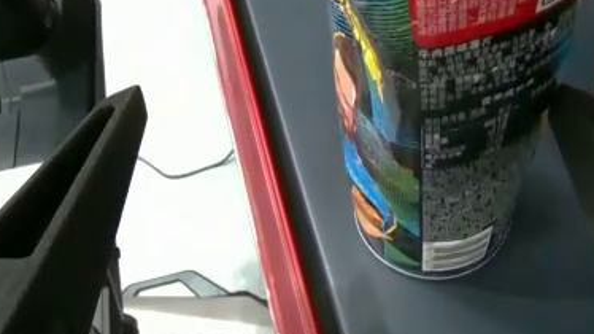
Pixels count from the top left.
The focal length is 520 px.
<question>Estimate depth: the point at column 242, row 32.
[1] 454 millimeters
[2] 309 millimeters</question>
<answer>2</answer>
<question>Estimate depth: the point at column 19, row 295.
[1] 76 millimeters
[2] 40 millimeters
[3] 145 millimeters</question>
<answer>1</answer>
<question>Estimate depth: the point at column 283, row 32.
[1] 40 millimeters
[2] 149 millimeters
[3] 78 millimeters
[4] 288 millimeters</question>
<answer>4</answer>
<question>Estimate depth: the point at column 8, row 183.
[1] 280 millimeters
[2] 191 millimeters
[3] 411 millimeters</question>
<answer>3</answer>
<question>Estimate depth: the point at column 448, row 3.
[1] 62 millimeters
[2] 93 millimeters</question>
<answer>2</answer>
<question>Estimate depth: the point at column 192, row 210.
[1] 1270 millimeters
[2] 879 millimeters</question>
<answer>1</answer>
